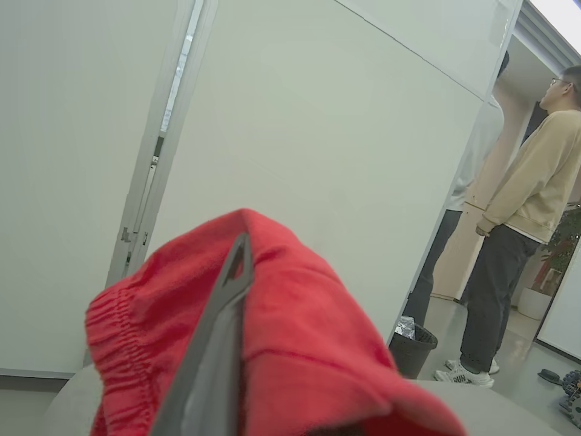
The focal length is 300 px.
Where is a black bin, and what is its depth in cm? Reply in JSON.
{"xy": [410, 350], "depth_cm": 118.5}
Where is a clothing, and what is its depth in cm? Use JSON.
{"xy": [418, 301], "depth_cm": 136.2}
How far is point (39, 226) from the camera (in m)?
0.69
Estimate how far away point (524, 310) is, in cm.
342.0
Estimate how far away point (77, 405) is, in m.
0.39
